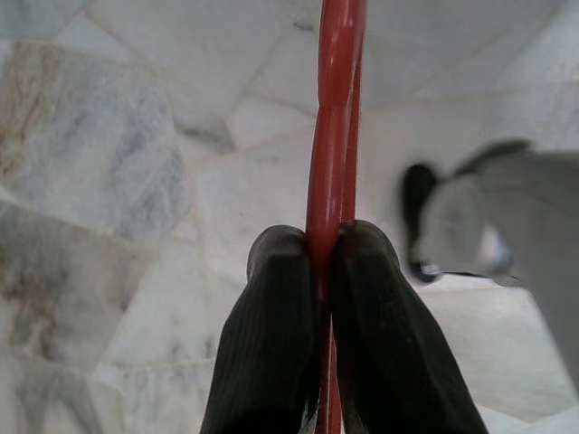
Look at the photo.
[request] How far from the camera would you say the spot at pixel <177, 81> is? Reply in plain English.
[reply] Estimated at 25.3 inches.
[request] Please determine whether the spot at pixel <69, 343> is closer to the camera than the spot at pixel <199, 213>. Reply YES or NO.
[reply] NO.
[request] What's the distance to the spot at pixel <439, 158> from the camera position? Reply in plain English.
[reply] 23.4 inches.
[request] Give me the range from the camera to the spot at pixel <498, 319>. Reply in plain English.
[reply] 25.0 inches.
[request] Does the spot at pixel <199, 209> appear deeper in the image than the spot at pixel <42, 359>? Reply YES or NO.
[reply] NO.
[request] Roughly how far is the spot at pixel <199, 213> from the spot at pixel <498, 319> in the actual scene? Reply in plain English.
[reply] Approximately 22.4 inches.
